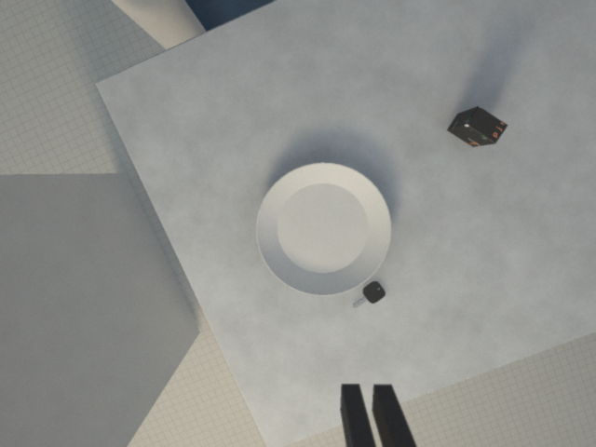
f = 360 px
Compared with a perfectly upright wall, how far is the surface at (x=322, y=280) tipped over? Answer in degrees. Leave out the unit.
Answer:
56
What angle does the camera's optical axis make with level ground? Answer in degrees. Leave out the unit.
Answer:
82
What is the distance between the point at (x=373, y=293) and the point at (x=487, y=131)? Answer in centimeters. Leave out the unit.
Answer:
23.3
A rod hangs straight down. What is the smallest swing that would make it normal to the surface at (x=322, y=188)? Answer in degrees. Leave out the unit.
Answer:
1
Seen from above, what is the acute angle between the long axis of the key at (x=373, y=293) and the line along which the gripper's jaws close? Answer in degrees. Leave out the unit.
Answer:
37
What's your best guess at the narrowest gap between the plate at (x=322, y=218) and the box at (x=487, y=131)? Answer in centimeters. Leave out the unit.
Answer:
11.2
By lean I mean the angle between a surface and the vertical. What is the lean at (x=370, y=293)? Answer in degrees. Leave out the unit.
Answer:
89
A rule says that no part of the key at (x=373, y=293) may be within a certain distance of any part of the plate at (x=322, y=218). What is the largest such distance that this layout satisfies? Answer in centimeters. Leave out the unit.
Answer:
2.4
